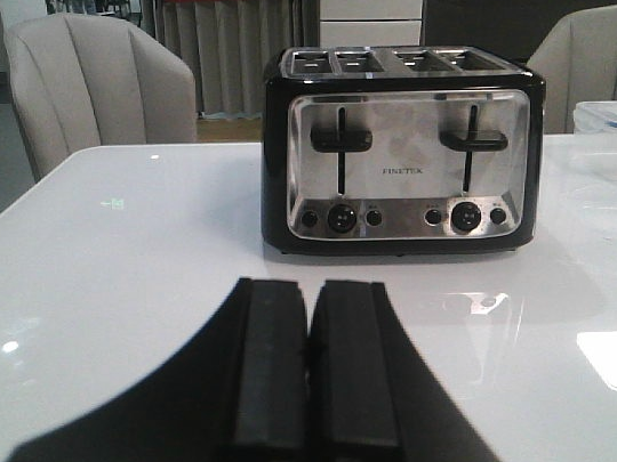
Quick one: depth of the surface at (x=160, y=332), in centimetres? 44.5 centimeters
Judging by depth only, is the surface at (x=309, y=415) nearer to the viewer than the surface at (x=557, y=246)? yes
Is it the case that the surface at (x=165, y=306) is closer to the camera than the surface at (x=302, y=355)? no
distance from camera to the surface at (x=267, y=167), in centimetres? 50.7 centimeters
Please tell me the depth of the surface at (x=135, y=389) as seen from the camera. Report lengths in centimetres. 7.7 centimeters
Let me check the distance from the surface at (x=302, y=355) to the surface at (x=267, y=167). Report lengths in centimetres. 42.4 centimeters
